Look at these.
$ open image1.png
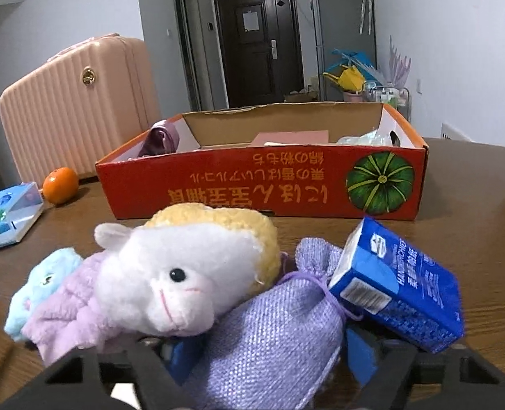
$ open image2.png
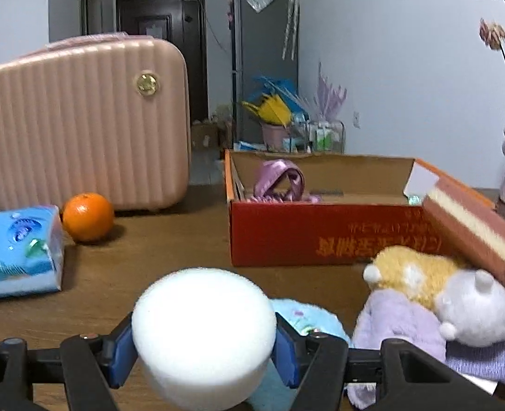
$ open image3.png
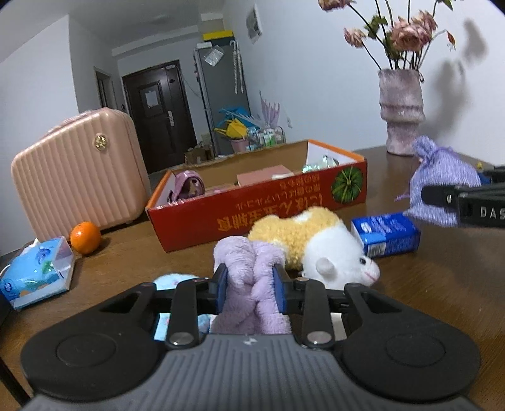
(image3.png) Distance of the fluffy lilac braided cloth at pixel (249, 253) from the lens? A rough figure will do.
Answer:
16 cm
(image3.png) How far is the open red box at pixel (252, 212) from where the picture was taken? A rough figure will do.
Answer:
32 cm
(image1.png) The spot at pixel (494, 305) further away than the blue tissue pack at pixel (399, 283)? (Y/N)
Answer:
Y
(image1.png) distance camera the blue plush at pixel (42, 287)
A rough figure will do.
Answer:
18 cm
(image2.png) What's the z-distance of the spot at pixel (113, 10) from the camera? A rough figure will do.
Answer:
385 cm
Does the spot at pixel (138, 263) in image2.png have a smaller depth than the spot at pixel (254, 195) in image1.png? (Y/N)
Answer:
N
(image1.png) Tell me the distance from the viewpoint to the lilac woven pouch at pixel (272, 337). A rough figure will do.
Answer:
10 cm
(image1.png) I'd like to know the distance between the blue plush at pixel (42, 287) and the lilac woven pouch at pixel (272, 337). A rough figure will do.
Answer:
18 cm
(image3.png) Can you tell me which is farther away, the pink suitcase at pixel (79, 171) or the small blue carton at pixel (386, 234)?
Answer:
the pink suitcase
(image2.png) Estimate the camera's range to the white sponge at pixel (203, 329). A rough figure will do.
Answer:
11 cm
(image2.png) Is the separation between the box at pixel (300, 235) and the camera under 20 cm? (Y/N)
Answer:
N
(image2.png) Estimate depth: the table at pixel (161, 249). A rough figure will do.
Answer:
38 cm
